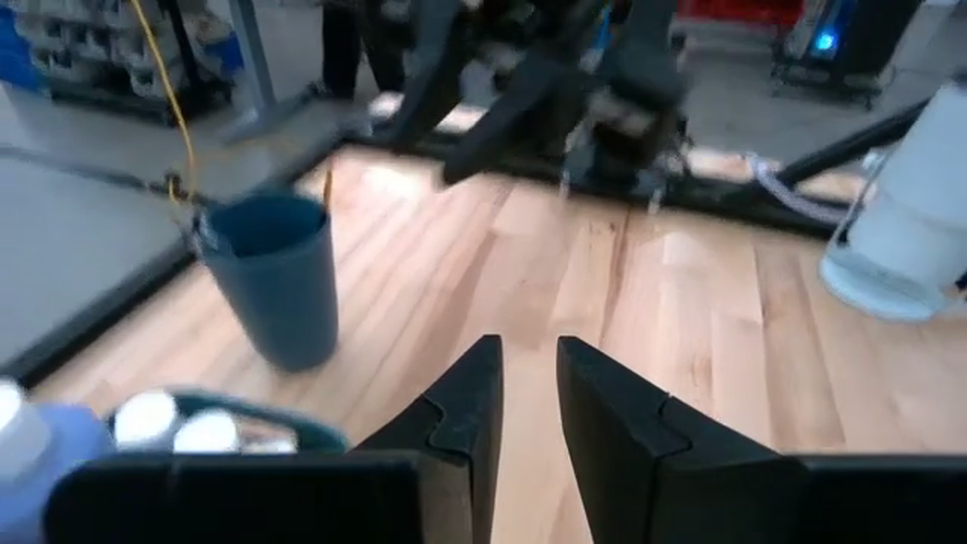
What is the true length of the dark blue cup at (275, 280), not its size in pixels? 125 mm
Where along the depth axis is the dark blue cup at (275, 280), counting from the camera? 306 mm
